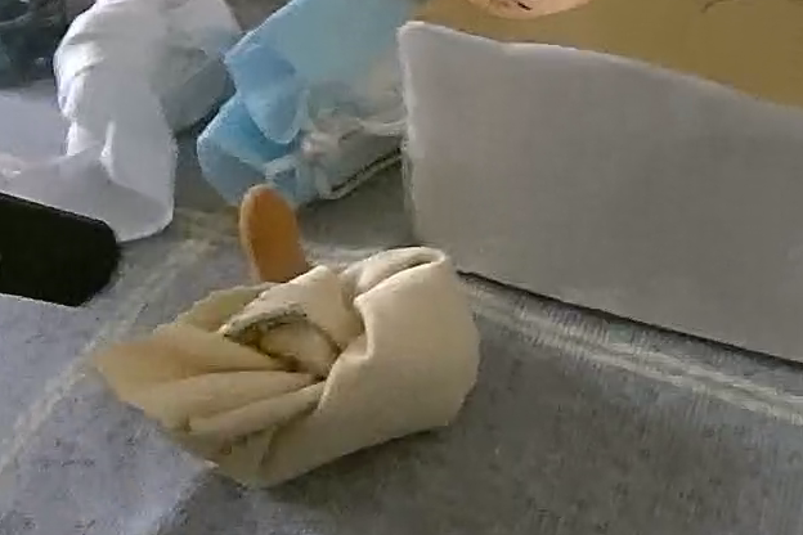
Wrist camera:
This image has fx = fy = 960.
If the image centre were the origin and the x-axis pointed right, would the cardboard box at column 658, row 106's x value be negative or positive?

Positive.

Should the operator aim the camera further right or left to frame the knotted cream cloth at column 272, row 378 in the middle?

Left.

